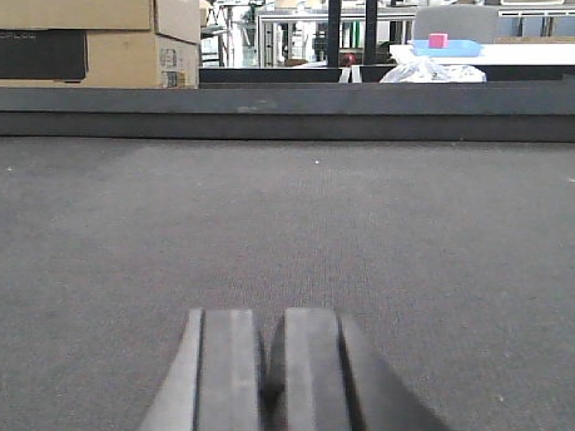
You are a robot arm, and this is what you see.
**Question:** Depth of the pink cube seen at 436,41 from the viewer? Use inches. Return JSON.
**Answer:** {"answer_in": 83.0}

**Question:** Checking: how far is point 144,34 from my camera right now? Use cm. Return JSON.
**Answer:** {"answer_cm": 90.1}

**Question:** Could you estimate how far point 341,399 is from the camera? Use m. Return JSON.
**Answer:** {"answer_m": 0.092}

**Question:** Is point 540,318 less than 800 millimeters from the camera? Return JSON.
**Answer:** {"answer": true}

